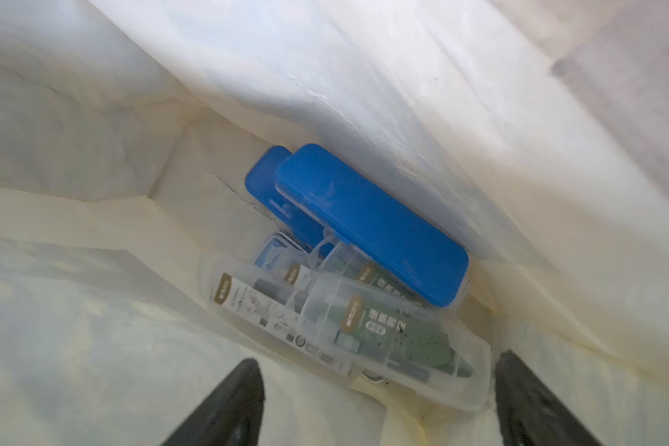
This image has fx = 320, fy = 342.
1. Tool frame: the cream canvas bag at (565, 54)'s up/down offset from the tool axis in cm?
up: 8.2 cm
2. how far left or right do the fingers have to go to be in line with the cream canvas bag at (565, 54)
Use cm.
right: 3.4 cm
